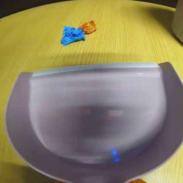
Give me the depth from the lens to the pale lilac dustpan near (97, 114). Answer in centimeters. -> Roughly 15.8 cm
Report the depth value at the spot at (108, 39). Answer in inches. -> Roughly 9.4 in
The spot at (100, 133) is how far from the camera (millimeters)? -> Roughly 146 mm
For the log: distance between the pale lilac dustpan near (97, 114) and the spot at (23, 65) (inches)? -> Roughly 7.0 in
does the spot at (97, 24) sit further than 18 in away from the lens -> No
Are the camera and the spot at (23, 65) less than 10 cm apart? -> No
